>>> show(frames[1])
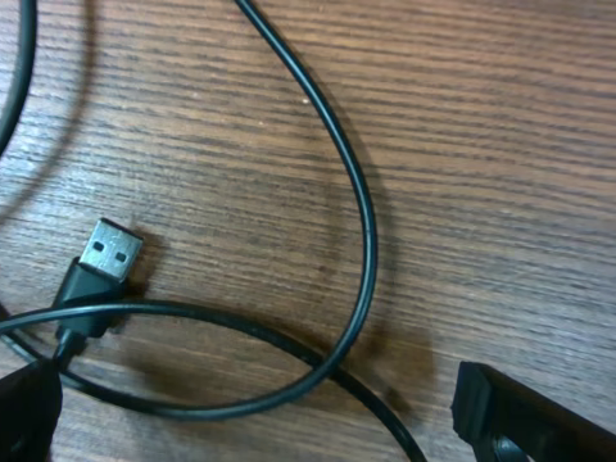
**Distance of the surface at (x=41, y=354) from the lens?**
10.7 cm, roughly.

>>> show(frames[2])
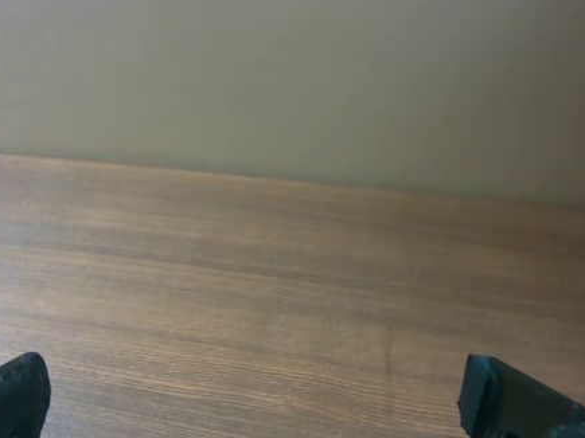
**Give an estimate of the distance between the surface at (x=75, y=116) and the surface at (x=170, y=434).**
About 51.7 cm apart.

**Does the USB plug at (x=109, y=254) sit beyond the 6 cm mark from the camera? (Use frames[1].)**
Yes

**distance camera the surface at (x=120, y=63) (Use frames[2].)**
58.5 cm.

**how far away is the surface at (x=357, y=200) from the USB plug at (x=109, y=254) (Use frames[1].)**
Approximately 6.4 cm.

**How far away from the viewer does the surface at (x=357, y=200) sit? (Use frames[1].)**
Looks like 10.7 cm.

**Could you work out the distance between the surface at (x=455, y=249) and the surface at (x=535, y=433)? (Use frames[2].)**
About 45.2 cm.

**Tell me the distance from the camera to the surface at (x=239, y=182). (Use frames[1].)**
About 11.0 cm from the camera.

